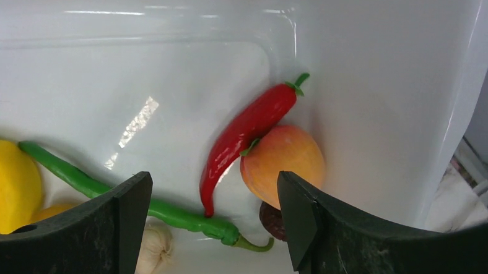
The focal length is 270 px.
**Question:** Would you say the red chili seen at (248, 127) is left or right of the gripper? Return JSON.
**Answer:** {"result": "right"}

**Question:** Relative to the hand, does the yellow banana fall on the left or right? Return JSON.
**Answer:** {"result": "left"}

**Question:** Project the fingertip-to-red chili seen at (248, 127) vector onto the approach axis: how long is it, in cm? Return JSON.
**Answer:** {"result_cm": 8.4}

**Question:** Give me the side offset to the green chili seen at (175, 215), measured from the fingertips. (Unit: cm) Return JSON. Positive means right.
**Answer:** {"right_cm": -4.6}

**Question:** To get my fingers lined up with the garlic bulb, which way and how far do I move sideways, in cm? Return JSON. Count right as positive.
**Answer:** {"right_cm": -6.8}

